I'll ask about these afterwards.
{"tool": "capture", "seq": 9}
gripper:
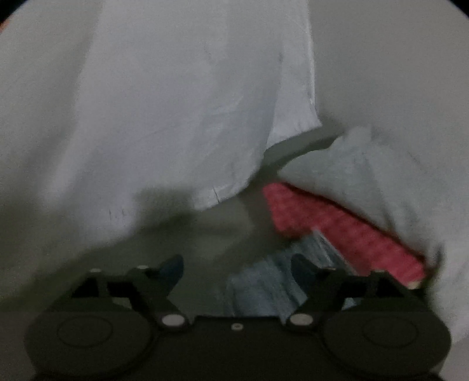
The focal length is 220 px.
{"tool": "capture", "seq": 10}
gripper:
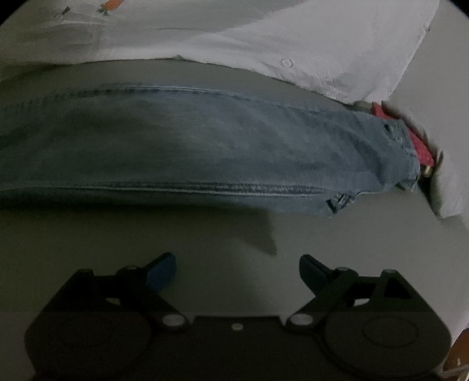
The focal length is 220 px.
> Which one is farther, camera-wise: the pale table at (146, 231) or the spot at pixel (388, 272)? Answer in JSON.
{"value": "pale table at (146, 231)"}
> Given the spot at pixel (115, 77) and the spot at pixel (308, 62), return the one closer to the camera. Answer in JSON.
{"value": "spot at pixel (115, 77)"}
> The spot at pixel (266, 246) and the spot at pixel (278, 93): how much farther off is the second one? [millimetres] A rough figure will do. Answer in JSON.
{"value_mm": 229}
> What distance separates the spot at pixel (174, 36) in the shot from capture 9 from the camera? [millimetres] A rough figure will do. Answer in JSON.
{"value_mm": 222}
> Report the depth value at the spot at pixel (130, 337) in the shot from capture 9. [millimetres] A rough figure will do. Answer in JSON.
{"value_mm": 43}
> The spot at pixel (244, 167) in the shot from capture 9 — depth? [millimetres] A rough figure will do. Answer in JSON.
{"value_mm": 363}
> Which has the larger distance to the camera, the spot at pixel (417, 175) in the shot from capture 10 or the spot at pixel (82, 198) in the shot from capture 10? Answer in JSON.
{"value": "spot at pixel (417, 175) in the shot from capture 10"}
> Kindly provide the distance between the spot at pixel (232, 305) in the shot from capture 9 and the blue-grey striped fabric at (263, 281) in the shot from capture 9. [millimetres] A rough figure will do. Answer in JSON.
{"value_mm": 34}
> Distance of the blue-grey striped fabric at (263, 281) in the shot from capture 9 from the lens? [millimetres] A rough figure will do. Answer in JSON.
{"value_mm": 175}
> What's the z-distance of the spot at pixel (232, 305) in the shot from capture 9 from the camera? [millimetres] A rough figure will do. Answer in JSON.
{"value_mm": 168}
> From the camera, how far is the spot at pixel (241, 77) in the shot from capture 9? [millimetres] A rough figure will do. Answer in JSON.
{"value_mm": 297}
